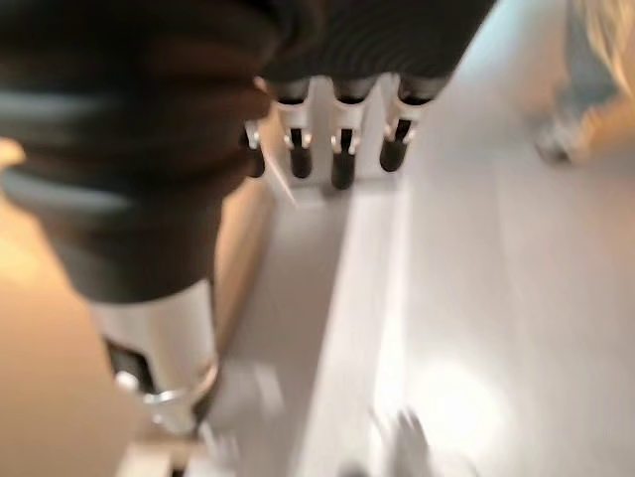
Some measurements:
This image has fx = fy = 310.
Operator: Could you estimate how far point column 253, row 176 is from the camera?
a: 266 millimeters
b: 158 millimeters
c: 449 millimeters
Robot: b
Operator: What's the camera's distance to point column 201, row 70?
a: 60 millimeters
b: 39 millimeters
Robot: b
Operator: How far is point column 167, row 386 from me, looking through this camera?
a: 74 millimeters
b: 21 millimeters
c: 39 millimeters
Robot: a
